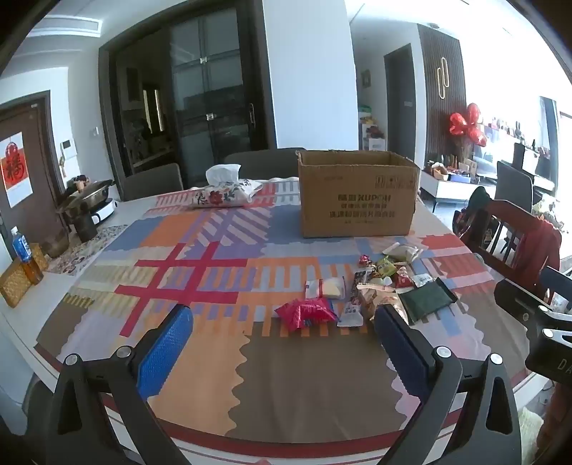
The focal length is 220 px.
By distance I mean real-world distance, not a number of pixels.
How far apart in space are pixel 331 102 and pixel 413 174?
4.156 feet

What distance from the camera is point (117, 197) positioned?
5.402 ft

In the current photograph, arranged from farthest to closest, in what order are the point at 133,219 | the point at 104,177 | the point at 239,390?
the point at 104,177, the point at 133,219, the point at 239,390

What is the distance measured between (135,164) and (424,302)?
257.8 centimetres

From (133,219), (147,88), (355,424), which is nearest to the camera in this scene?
(355,424)

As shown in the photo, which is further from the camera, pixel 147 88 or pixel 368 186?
pixel 147 88

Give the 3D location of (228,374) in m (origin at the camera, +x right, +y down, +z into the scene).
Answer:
(-0.063, 0.149, 0.213)

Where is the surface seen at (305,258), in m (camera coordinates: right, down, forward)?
(0.039, 0.027, 0.386)

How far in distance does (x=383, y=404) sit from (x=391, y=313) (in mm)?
158

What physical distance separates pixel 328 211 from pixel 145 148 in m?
3.333

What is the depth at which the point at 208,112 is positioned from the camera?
55.80 inches

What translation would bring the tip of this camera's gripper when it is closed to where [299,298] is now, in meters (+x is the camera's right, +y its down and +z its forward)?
(0.023, 0.044, 0.178)

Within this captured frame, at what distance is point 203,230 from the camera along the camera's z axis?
1.693 ft

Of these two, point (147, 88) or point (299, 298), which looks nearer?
point (299, 298)

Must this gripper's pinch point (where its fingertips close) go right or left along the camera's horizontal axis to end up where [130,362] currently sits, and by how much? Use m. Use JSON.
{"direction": "left", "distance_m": 0.055}

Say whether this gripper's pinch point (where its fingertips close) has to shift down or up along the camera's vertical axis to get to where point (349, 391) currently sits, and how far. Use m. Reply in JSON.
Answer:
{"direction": "down", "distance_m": 0.120}

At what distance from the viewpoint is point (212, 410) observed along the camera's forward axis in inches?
6.83

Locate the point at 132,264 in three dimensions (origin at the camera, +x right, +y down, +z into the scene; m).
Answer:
(-0.345, 0.048, 0.415)

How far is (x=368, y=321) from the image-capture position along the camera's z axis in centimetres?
26.0

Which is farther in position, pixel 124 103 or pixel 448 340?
pixel 124 103

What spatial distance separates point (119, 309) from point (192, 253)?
0.194 metres

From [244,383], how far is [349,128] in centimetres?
160.7

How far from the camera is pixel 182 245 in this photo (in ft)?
1.522

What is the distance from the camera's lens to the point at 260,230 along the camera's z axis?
48.6 cm

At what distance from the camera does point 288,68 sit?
3.755ft

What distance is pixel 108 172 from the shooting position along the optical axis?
1521mm

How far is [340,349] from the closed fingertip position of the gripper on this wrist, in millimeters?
150
